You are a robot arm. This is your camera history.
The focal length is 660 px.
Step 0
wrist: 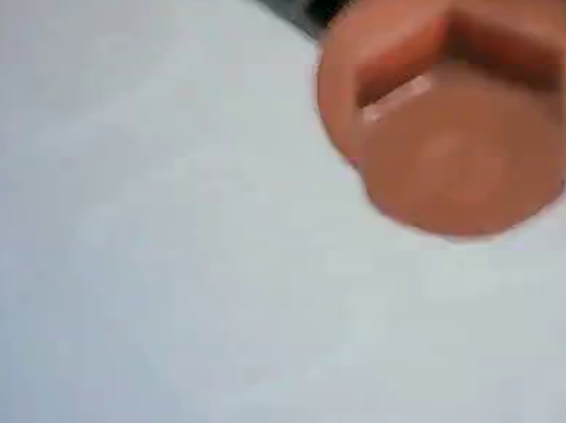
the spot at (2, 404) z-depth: 197 millimetres.
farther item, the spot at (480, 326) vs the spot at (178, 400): The spot at (480, 326).
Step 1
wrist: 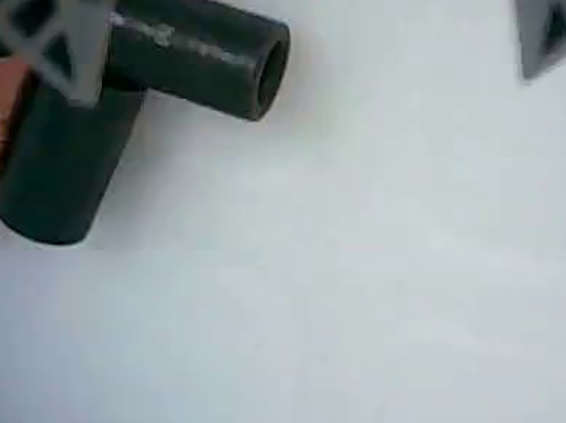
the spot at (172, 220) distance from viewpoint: 182 millimetres.
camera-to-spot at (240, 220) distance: 182 millimetres.
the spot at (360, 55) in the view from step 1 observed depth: 173 millimetres.
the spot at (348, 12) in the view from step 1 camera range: 170 millimetres.
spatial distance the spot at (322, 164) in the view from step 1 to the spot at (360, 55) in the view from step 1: 30 millimetres.
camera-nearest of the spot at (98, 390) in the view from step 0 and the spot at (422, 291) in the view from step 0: The spot at (98, 390) in the view from step 0.
